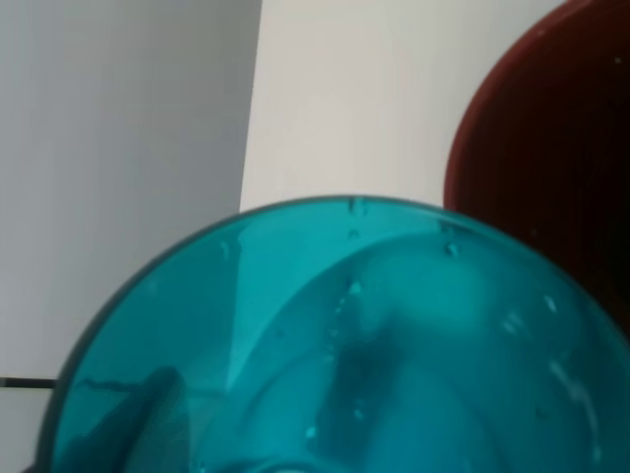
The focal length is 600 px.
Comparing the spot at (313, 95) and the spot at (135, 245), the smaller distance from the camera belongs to the spot at (313, 95).
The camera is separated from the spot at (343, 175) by 286 millimeters.
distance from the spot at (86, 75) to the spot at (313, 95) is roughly 130 millimeters
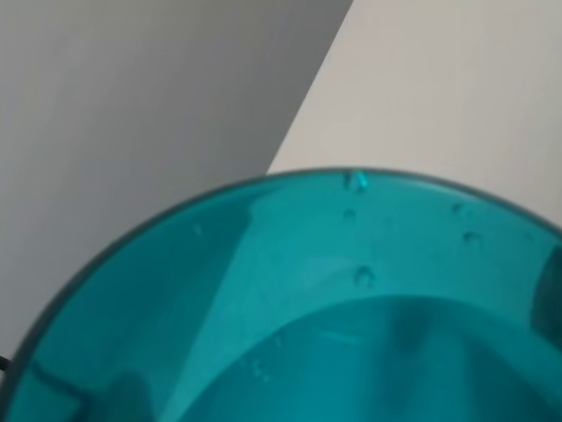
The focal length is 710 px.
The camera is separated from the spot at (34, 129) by 345 millimeters.
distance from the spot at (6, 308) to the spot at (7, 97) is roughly 101 millimeters
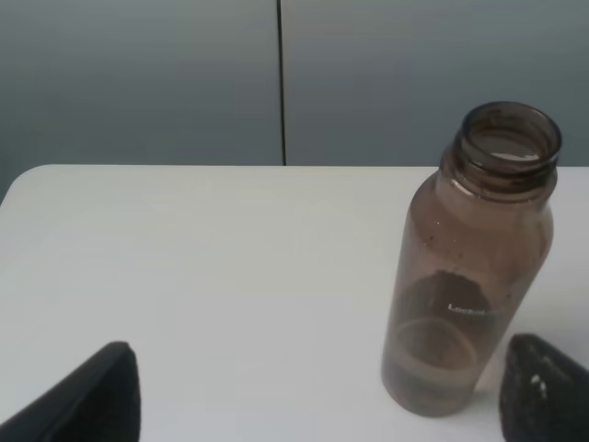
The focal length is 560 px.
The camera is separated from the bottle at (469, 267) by 249 millimeters.
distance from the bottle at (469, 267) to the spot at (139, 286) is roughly 273 millimeters
